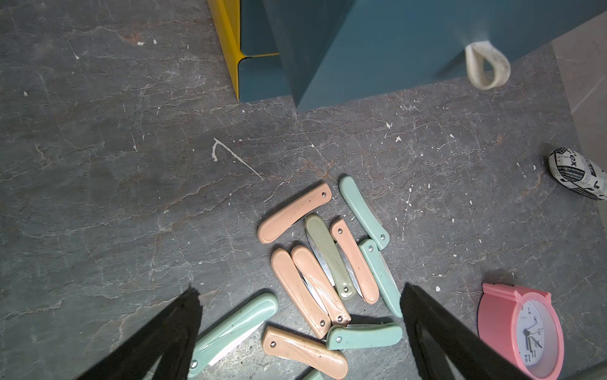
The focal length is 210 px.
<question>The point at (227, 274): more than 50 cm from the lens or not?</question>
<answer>No</answer>
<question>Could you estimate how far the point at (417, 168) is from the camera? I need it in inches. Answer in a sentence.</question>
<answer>From where the picture was taken, the point at (417, 168) is about 12.5 in away.</answer>
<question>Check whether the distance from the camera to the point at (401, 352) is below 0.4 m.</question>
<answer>Yes</answer>
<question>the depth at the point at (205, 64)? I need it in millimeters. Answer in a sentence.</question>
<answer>The camera sees the point at (205, 64) at a depth of 252 mm.</answer>
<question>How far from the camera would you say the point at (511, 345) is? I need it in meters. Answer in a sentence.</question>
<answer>The depth of the point at (511, 345) is 0.263 m.</answer>
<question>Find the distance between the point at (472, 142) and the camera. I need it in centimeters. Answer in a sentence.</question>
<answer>From where the picture was taken, the point at (472, 142) is about 36.4 cm away.</answer>
